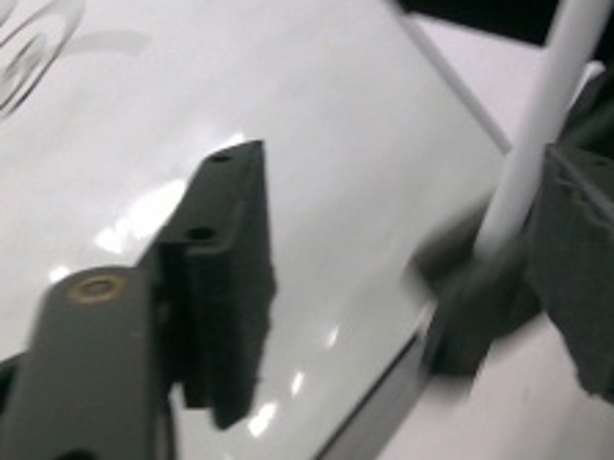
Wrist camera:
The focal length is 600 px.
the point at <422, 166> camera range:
0.28 m
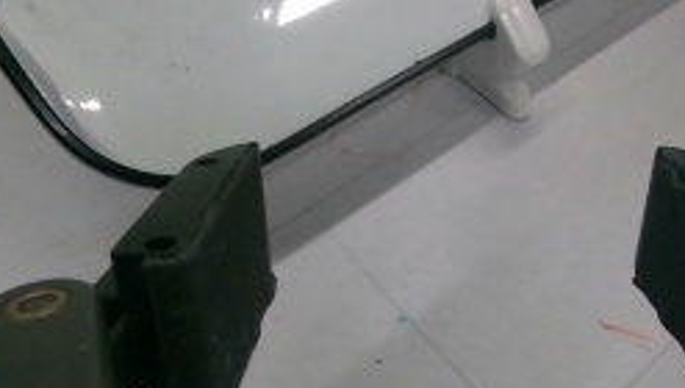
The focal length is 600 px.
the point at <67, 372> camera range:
0.07 m
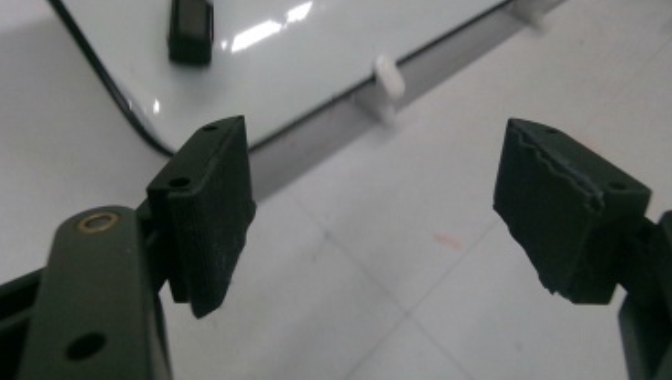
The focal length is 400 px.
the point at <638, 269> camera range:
0.07 m
